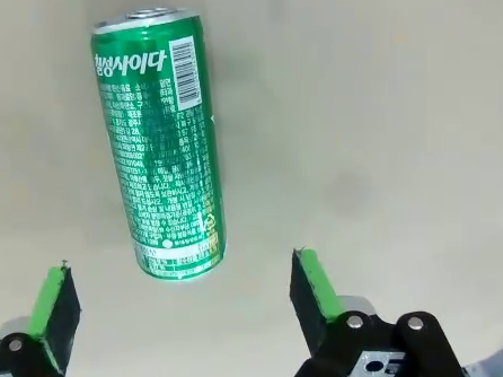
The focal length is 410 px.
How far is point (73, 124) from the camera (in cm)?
21.8
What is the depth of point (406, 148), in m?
0.236
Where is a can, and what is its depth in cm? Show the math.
Position in the image: (158, 159)
Edges: (111, 153), (215, 137)
Span in pixels = √((215 - 111)² + (153 - 137)²) = 105 px
True span ≈ 4.8 cm
Distance = focal length × true span / span in pixels = 410 × 4.8 / 105 = 18.7 cm
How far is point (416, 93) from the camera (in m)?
0.223
